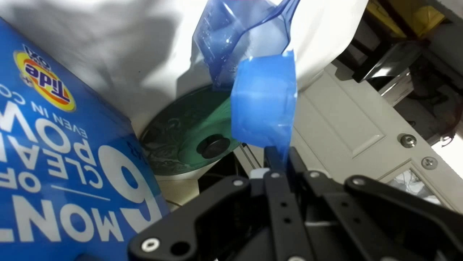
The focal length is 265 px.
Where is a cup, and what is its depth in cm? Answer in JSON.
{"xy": [246, 33], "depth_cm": 22.4}
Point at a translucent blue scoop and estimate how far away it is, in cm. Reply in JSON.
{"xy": [264, 101], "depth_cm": 15.9}
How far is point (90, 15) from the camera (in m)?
0.21
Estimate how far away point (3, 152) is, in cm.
11.0
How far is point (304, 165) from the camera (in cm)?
14.2
